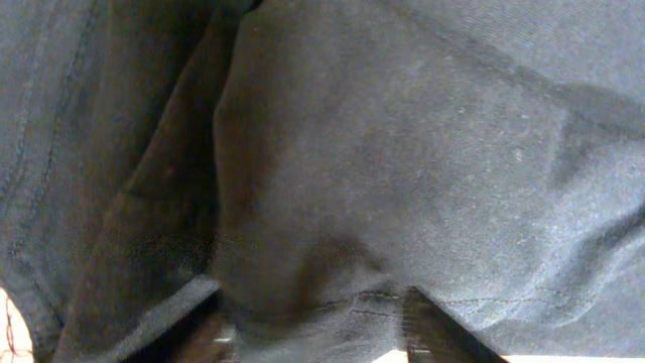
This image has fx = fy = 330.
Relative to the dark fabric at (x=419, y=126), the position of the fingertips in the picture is lower.
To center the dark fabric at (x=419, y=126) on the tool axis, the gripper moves 2.9 cm to the right and 4.5 cm up.
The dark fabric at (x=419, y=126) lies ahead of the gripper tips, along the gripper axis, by 2.2 cm.
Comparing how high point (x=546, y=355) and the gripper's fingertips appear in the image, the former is lower.
